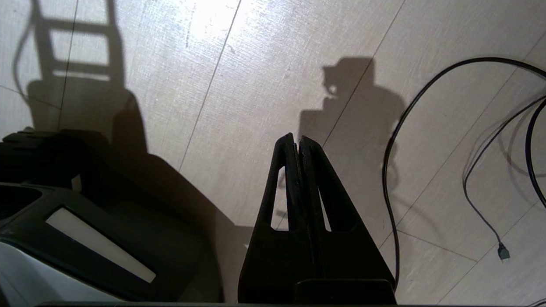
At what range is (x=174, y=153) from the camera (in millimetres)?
467

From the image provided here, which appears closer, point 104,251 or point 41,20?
point 104,251

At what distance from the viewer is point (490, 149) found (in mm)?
463

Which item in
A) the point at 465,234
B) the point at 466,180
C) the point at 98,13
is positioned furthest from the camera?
the point at 465,234

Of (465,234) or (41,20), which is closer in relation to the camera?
(41,20)

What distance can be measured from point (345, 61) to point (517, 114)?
0.291 meters

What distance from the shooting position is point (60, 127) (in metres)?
0.449

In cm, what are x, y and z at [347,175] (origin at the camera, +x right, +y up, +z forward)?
(12.7, -3.7, 48.0)

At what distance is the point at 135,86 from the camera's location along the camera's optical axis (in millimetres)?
423

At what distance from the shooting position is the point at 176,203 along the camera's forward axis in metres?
0.505

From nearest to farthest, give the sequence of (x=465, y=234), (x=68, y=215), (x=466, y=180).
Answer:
1. (x=68, y=215)
2. (x=466, y=180)
3. (x=465, y=234)

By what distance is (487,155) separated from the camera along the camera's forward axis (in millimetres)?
467

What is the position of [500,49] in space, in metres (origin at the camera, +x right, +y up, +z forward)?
(0.325, 0.149, 0.397)

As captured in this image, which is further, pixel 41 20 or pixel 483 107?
pixel 483 107

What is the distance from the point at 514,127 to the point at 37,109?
753mm

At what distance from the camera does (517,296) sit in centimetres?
59.5

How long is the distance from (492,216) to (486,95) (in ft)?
0.790

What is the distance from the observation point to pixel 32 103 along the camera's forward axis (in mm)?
432

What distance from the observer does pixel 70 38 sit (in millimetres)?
395

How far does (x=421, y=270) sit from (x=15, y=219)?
2.123 ft

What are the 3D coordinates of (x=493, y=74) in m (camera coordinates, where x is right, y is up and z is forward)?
(0.326, 0.117, 0.411)

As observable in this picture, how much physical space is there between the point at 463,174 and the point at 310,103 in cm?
29.9

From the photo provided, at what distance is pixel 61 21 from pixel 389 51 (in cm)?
45.6
